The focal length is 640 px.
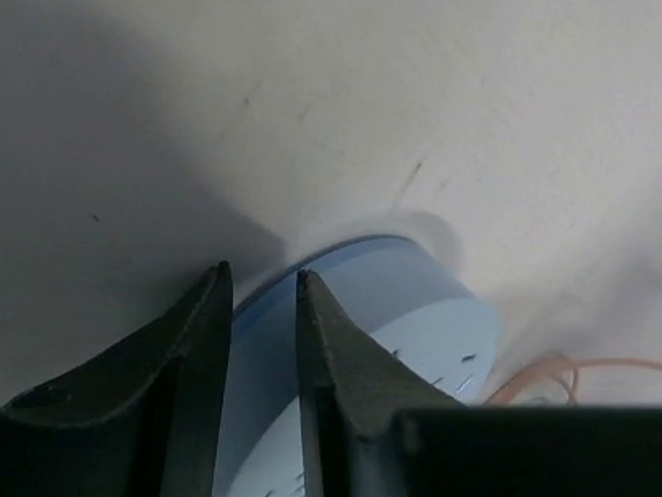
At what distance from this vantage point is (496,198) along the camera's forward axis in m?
0.209

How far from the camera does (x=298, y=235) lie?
157mm

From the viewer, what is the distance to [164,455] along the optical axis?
0.285ft

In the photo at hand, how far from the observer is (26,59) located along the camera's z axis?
0.302 feet

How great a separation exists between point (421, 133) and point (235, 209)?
56 mm

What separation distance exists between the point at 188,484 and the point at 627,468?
0.289 ft

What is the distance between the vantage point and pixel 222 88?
0.118m

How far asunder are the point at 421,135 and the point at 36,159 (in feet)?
0.319

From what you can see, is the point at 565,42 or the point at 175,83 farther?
the point at 565,42

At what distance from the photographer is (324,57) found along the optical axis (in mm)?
129

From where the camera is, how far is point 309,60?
127 mm

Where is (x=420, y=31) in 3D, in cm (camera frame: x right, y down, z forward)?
(2.0, -4.9, 14.2)

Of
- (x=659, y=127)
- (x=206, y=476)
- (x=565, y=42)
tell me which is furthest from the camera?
(x=659, y=127)

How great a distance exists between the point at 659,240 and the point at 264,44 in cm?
29.4

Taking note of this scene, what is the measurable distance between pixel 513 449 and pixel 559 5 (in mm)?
163

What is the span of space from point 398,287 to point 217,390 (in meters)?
0.053

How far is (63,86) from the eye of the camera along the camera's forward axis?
9.8 cm

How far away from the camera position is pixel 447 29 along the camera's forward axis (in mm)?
147

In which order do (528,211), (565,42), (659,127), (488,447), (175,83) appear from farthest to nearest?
(659,127) > (528,211) > (565,42) > (175,83) > (488,447)

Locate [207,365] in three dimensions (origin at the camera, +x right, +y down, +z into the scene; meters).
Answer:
(-0.024, 0.023, 0.125)

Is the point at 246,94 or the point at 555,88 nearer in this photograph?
the point at 246,94

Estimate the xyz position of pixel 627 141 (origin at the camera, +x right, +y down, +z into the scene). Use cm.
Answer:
(11.3, -4.1, 24.7)

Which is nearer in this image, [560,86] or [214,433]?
[214,433]
